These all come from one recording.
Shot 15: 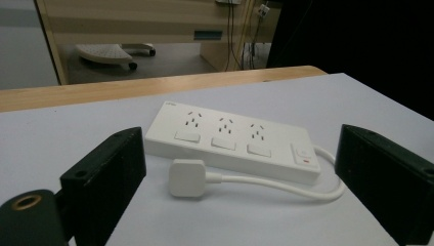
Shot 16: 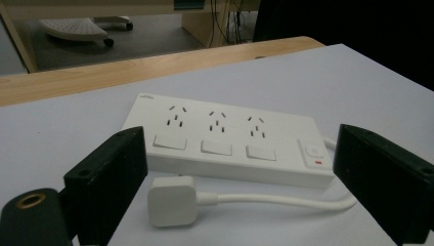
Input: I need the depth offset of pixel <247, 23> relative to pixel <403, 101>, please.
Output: 173.2 cm
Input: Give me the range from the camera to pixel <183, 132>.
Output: 22.0 cm
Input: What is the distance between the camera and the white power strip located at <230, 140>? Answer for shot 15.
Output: 27.8 cm
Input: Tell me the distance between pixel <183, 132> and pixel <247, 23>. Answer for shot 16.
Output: 217.1 cm
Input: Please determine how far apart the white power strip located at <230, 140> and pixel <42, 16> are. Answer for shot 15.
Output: 127.9 cm
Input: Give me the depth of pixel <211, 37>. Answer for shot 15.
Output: 155.2 cm
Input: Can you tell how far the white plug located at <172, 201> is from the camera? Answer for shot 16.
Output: 16.5 cm
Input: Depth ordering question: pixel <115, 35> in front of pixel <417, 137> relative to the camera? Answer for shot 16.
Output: no
